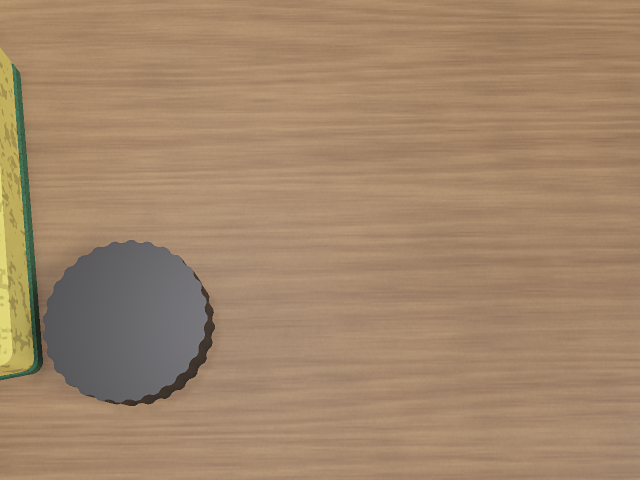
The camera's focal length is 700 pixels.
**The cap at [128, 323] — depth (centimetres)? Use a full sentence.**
From the viewpoint of this photo, the cap at [128, 323] is 19.9 centimeters away.

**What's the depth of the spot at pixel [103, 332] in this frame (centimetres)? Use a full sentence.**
From the viewpoint of this photo, the spot at pixel [103, 332] is 19.8 centimeters away.

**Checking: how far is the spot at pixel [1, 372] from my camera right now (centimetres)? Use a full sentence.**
The spot at pixel [1, 372] sits 19.7 centimeters from the camera.

